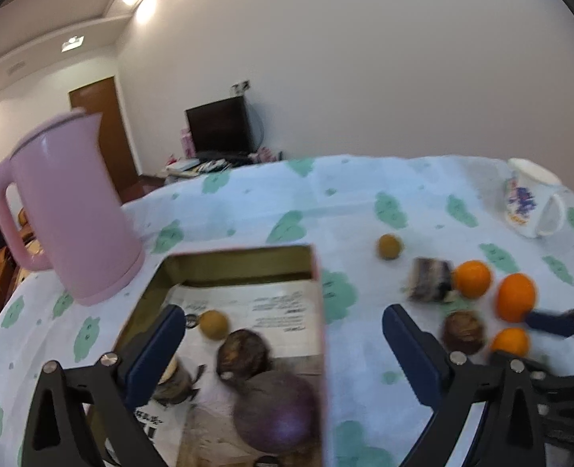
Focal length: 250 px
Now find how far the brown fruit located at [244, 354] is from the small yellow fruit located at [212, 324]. ~4.6cm
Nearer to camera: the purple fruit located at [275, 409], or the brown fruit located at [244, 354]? the purple fruit
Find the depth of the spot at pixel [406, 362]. ~7.8cm
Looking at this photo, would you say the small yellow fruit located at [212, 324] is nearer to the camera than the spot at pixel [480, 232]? yes
